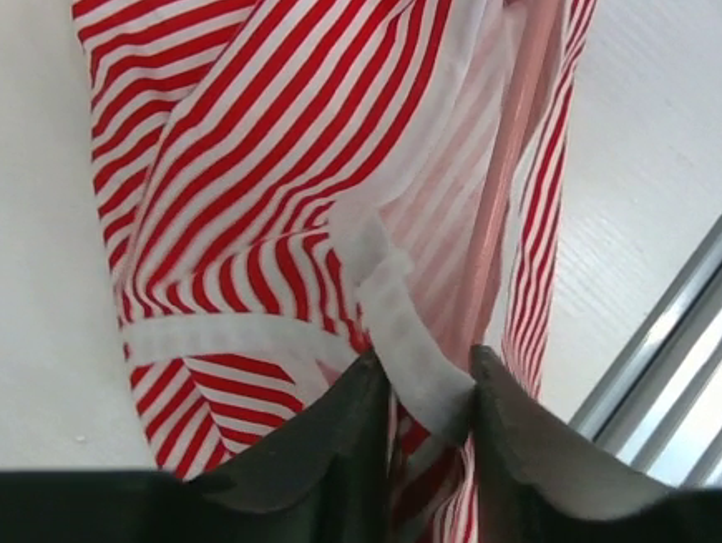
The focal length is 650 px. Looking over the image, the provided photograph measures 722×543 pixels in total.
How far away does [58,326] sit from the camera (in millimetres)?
274

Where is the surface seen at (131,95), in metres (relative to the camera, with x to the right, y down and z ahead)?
(-0.084, -0.065, 0.248)

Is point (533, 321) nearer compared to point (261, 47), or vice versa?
point (261, 47)

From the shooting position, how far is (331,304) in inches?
8.90

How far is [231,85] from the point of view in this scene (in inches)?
9.03

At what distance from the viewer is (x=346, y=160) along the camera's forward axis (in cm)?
23.4

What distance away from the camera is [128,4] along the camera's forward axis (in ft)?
0.81

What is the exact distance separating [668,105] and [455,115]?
14.4 cm

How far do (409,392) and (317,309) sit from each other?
0.10 meters

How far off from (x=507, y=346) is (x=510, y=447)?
0.560 feet

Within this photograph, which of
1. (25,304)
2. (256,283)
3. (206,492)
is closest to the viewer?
(206,492)

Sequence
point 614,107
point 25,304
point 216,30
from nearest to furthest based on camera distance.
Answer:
point 216,30 < point 25,304 < point 614,107

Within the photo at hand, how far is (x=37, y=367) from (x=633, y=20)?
0.31 m

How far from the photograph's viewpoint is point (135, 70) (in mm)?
247

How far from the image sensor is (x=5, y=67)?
27.3 cm

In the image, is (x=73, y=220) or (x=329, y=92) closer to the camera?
(x=329, y=92)

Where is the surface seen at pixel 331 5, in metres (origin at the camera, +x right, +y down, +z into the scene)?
(-0.010, -0.093, 0.229)

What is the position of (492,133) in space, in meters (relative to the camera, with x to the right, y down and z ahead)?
(0.049, -0.052, 0.240)

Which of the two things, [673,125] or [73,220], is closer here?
[73,220]

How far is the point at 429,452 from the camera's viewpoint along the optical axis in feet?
0.42

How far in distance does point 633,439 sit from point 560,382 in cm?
4.9

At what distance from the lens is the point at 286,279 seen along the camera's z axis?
22.4 centimetres

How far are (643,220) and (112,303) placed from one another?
9.74 inches
